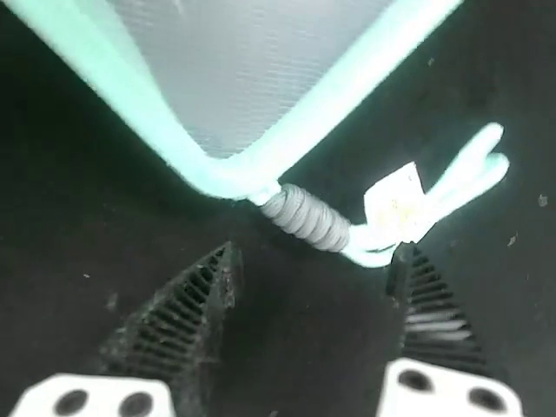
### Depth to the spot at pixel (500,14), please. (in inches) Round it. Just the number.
7

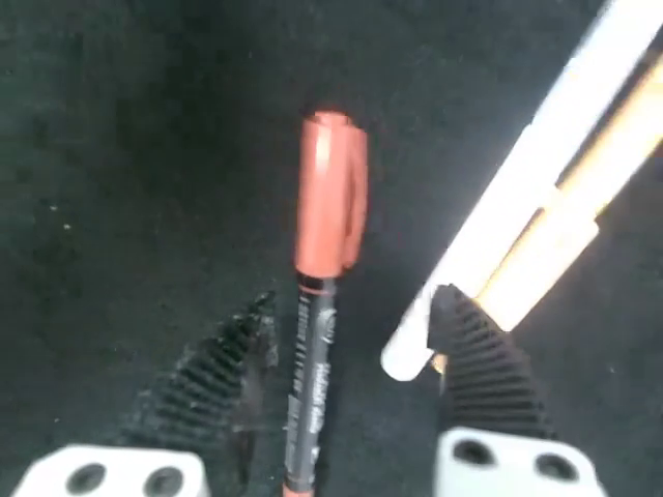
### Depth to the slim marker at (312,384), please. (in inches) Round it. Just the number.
5

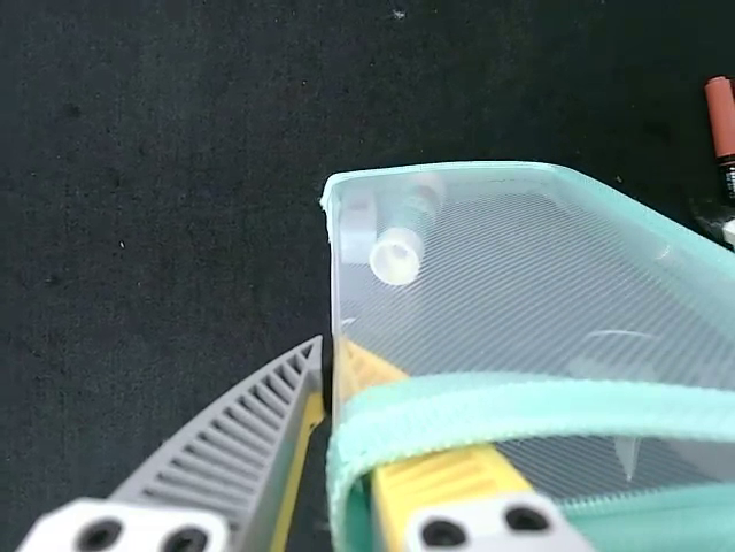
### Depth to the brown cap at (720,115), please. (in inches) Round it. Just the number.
11

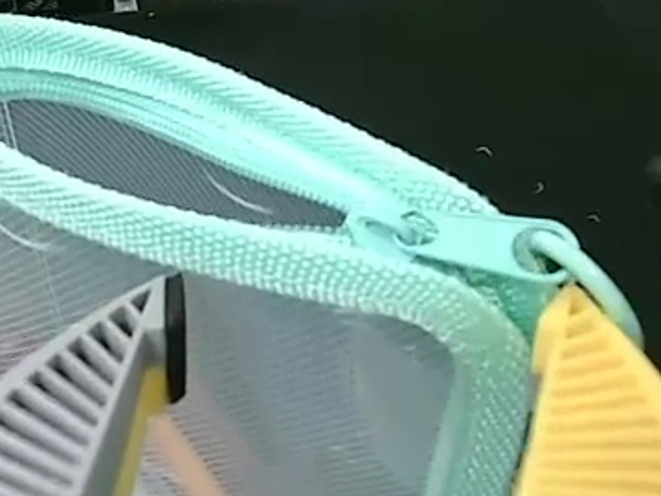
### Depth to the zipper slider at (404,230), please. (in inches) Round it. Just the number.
5

